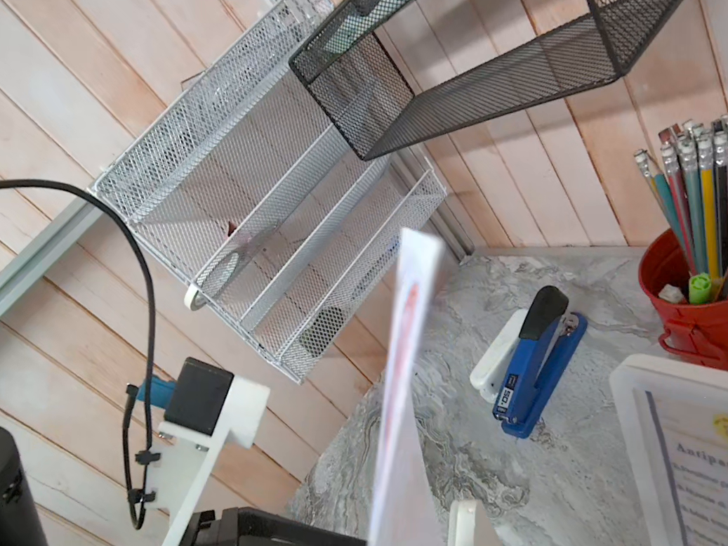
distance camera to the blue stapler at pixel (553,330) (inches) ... 20
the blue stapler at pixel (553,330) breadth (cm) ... 6
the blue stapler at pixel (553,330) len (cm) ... 15
